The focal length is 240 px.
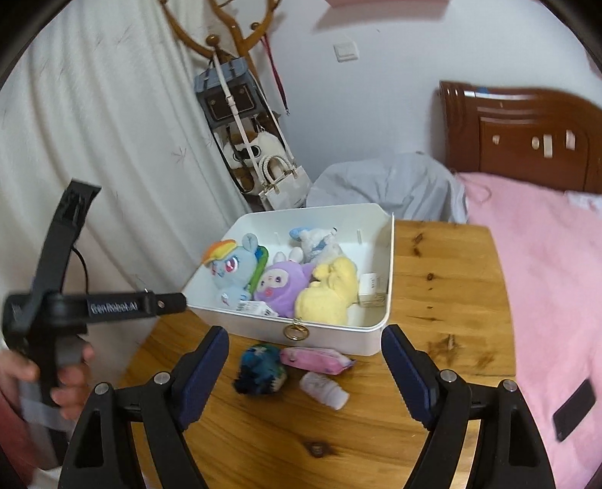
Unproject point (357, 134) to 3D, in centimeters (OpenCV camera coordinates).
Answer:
(24.3, -48.8, 94.4)

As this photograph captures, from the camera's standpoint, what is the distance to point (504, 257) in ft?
1.377

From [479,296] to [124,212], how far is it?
0.719m

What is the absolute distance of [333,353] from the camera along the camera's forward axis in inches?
9.78

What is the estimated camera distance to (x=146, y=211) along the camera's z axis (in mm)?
486

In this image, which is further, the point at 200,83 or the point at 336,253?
the point at 200,83

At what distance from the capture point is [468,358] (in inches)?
8.46

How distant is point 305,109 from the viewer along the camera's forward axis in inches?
37.20

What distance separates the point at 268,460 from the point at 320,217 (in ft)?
1.299

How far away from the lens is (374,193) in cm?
70.8

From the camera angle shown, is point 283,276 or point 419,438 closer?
point 419,438

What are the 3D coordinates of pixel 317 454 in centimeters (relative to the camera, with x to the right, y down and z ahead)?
(1.7, 23.2, 18.4)

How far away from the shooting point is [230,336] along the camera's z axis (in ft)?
1.177

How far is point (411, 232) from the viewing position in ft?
1.419

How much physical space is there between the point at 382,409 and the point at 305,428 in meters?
0.093

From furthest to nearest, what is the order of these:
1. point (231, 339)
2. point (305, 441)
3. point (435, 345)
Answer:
point (231, 339)
point (435, 345)
point (305, 441)

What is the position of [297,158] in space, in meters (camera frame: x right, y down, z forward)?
(-0.020, -0.429, 1.119)

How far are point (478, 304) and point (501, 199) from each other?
1.858 feet

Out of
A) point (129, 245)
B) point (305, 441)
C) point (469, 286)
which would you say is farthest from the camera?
point (129, 245)

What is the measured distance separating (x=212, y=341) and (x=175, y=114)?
0.628 metres

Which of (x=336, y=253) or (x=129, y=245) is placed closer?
(x=336, y=253)

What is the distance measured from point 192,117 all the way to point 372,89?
694mm

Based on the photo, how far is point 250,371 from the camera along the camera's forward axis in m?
0.265
